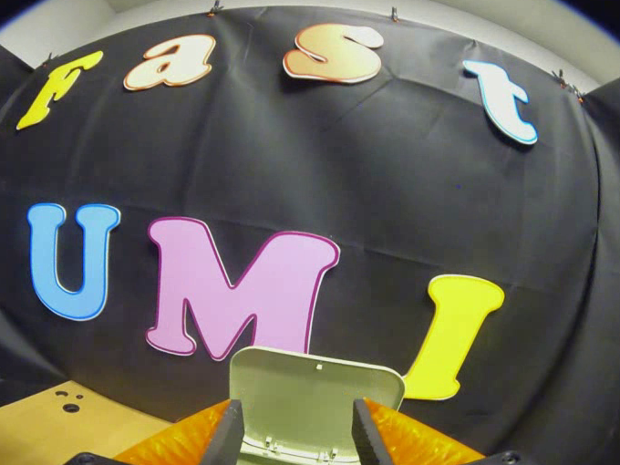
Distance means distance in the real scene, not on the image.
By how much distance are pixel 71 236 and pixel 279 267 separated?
47.5cm

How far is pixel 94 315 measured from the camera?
1.614 feet

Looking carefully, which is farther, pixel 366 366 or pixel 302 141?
pixel 302 141

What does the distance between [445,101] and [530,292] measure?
0.464 metres

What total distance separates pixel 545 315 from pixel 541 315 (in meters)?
0.017

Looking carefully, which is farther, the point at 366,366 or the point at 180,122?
the point at 180,122

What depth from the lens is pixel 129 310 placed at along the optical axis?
50.0 centimetres

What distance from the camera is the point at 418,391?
0.470m

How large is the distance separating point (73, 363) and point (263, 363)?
2.307 feet

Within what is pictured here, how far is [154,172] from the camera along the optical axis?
1.650ft

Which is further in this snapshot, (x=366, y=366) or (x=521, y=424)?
(x=521, y=424)

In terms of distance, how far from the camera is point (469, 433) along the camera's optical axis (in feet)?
1.506

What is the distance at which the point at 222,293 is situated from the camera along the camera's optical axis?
1.607 ft

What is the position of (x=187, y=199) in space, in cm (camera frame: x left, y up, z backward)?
(22.2, 7.6, -50.1)

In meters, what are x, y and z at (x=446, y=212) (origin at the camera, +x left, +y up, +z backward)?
(-0.240, 0.047, -0.478)

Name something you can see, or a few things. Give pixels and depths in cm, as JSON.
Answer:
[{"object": "raised lid", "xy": [312, 394], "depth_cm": 27.7}]

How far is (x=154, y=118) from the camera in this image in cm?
50.4

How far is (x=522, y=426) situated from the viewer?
41.3cm
